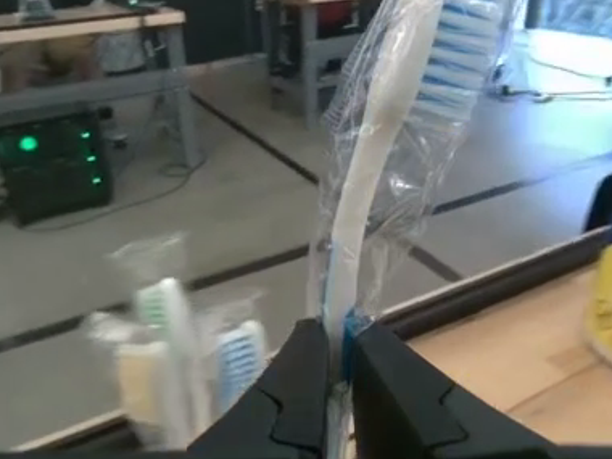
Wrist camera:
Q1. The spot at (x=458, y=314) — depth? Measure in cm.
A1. 46.5cm

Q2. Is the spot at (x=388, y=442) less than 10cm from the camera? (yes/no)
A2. yes

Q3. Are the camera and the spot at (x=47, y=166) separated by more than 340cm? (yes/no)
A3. no

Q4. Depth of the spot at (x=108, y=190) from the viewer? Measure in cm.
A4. 276.8cm

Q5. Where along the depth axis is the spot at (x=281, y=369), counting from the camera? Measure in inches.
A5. 3.1in

